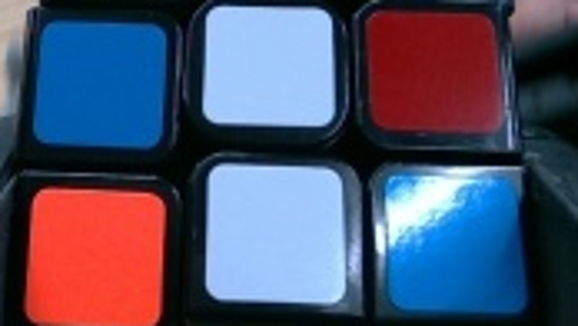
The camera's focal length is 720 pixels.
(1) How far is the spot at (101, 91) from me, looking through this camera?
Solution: 92 millimeters
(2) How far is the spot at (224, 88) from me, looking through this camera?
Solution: 94 millimeters
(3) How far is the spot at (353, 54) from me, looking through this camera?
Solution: 98 millimeters
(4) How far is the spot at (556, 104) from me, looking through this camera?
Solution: 191 millimeters
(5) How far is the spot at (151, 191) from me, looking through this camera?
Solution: 91 millimeters
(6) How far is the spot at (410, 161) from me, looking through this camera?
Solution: 97 millimeters
